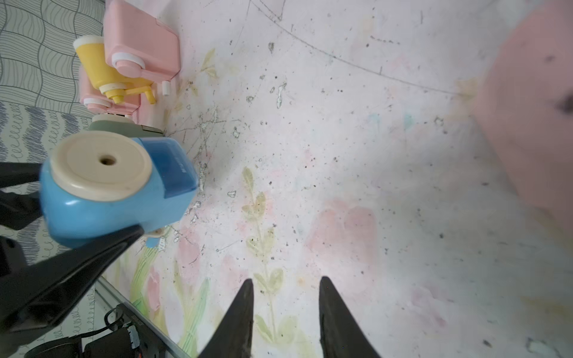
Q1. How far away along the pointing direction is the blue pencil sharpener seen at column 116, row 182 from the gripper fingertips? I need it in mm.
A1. ~46mm

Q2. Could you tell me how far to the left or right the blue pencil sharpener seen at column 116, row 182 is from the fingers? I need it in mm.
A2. 105mm to the left

